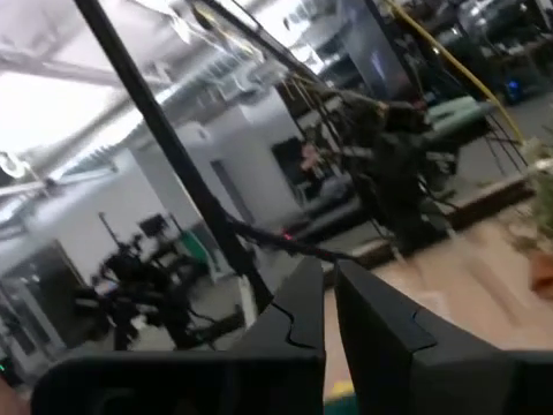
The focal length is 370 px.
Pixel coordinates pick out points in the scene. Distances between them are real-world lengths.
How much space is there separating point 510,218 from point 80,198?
5.058 m

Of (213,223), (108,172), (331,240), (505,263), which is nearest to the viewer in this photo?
(505,263)

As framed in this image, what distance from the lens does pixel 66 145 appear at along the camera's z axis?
454.4cm

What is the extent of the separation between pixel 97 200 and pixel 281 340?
5.271m

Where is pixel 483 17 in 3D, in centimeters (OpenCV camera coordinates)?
(256.9, -235.4, 458.1)

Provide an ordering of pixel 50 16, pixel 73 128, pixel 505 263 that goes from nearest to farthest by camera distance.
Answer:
1. pixel 505 263
2. pixel 50 16
3. pixel 73 128

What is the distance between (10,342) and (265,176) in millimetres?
3777

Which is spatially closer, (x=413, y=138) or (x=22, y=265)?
(x=413, y=138)

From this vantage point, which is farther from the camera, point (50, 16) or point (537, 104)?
point (537, 104)

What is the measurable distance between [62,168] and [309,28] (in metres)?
3.489

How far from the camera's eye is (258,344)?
0.061 metres

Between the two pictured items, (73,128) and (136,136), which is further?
(136,136)

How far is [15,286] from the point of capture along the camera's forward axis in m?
4.668

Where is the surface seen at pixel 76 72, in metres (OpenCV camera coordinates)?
(-1.937, -1.312, 3.683)

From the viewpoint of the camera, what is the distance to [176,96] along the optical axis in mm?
5150

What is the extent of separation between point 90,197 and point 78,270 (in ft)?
3.029

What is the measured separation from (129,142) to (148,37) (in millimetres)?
1396

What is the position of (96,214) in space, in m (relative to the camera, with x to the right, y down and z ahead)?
(-2.286, 0.096, 4.811)

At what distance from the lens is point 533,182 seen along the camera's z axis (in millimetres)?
277

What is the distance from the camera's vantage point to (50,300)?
15.417ft

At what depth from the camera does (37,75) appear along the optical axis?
3394mm

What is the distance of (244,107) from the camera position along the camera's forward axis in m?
5.201

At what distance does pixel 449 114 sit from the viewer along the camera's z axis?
1045 mm
